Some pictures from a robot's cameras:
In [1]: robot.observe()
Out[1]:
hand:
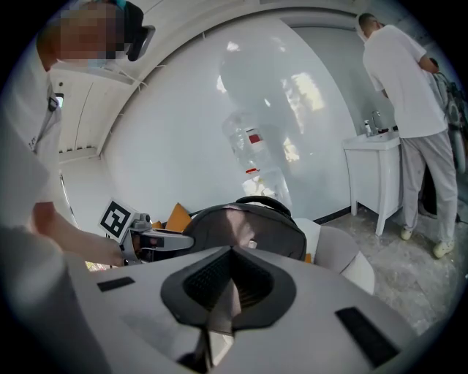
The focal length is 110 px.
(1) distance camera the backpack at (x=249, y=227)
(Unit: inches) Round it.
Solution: 9
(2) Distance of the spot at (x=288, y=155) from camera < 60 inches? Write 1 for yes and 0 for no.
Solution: 1
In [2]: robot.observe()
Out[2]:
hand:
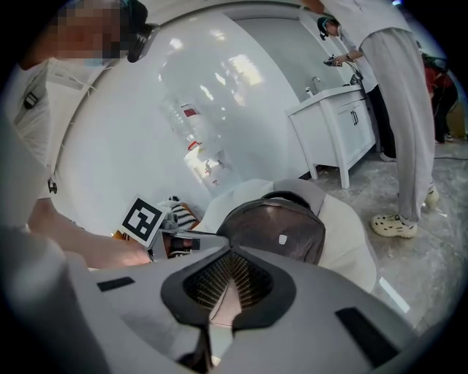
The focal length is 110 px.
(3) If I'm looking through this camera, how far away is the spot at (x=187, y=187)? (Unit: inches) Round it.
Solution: 41
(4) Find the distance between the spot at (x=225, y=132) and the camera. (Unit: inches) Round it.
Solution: 37
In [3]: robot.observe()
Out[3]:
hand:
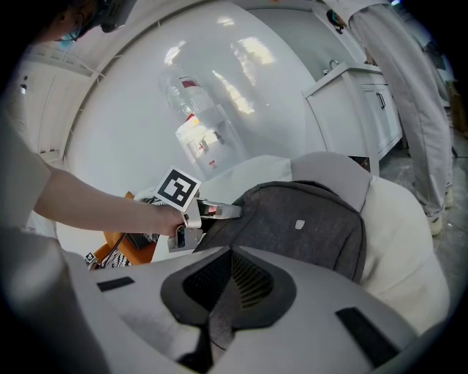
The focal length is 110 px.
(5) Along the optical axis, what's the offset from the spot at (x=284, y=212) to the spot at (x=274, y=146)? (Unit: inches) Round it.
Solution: 24
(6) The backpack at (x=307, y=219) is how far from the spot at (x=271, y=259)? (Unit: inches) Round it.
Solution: 7
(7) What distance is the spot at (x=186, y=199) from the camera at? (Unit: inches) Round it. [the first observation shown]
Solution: 50
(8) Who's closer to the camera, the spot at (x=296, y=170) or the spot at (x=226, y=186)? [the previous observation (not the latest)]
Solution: spot at (x=226, y=186)
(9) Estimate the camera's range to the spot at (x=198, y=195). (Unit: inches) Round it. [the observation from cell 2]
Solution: 43
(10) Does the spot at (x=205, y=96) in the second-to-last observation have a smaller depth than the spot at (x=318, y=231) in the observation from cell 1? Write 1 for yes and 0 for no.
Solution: 0
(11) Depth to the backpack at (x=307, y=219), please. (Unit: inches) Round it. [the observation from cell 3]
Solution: 8
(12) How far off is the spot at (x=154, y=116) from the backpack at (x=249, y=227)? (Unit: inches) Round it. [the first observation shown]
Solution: 64
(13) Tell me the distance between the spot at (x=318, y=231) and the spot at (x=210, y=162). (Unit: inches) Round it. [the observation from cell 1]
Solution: 42
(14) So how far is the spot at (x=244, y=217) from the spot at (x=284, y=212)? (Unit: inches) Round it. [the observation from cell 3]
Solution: 4
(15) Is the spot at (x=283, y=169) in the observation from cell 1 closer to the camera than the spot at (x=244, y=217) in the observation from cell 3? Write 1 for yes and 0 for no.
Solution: 0
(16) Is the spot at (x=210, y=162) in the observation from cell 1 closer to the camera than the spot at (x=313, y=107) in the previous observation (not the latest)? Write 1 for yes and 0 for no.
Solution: 0
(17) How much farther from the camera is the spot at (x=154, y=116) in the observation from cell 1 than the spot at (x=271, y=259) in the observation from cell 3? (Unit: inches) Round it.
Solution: 38
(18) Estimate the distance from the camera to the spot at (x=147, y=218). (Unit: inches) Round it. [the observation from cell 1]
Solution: 8
